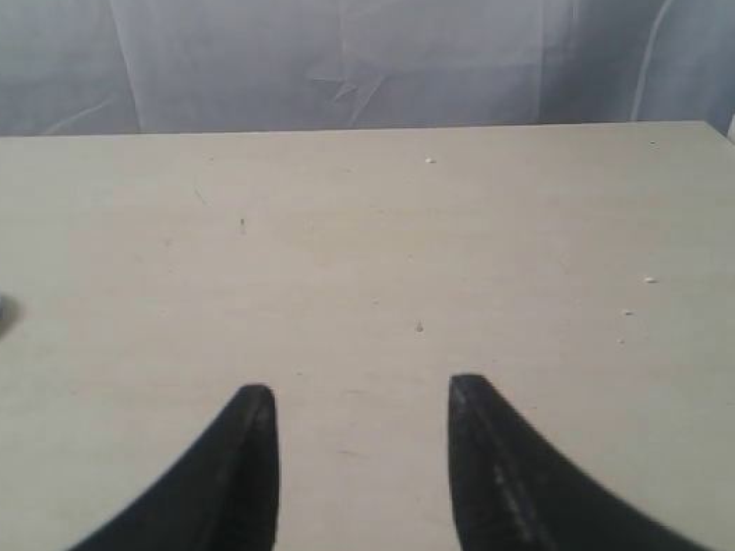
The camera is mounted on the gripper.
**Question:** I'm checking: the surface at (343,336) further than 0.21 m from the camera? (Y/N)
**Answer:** Y

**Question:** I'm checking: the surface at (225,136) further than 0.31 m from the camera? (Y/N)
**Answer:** Y

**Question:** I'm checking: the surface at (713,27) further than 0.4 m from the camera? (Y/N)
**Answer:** Y

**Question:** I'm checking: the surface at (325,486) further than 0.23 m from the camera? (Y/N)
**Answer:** Y

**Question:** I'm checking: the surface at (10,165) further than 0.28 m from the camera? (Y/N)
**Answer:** Y

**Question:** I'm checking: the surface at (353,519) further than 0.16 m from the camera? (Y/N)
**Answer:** Y

